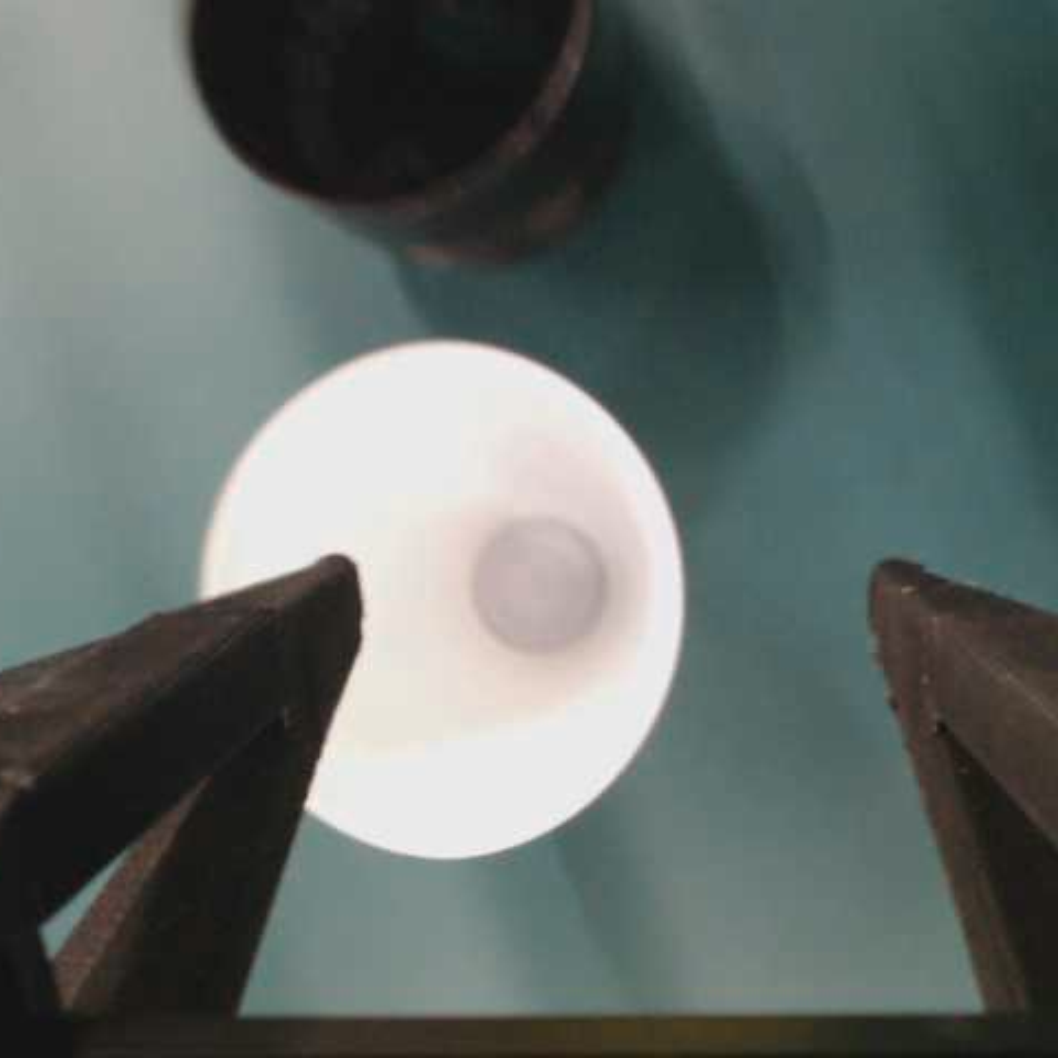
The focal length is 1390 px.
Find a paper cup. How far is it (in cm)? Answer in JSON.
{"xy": [444, 594], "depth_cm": 28.1}
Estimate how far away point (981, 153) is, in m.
0.28
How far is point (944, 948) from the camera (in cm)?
28.1
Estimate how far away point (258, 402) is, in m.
0.29
